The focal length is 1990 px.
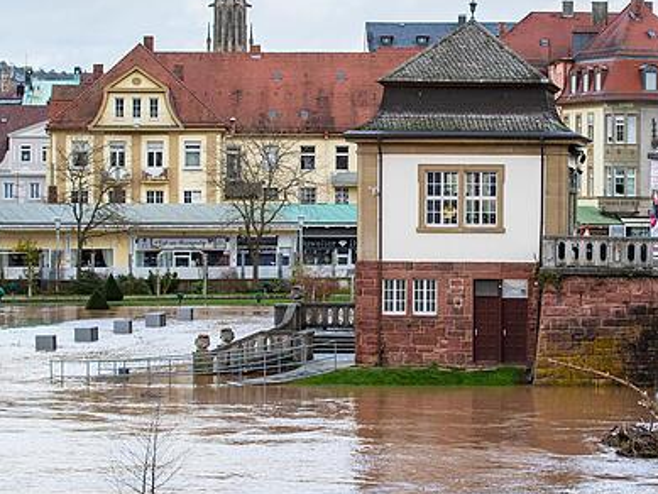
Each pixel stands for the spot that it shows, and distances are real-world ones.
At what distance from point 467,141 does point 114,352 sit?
15859mm

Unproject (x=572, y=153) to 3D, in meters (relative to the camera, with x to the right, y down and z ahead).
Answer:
(6.59, -2.54, 53.66)

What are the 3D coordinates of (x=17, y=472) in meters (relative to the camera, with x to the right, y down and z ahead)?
(-5.06, 3.67, 32.84)

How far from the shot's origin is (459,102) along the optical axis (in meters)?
52.3

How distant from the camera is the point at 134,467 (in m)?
31.1

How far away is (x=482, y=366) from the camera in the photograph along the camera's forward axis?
51739mm

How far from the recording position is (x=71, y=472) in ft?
108

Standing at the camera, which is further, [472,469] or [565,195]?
[565,195]

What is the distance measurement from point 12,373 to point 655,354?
59.5 feet

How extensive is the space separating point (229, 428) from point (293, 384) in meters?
10.8

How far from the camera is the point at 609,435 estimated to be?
3598 centimetres

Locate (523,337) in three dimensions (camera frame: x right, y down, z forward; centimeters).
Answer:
(506, 236, 5180)

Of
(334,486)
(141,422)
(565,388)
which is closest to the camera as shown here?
(334,486)

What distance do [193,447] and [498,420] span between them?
26.3ft

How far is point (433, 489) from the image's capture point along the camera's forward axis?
30576 mm

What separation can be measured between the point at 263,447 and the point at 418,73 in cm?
1818

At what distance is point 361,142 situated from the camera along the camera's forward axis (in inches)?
2041

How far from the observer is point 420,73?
172 ft

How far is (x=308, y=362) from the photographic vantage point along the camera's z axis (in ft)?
187

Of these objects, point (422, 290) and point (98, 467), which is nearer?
point (98, 467)

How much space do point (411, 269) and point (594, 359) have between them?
549cm

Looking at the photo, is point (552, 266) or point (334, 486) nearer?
point (334, 486)

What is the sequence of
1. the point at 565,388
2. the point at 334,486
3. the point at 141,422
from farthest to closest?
1. the point at 565,388
2. the point at 141,422
3. the point at 334,486
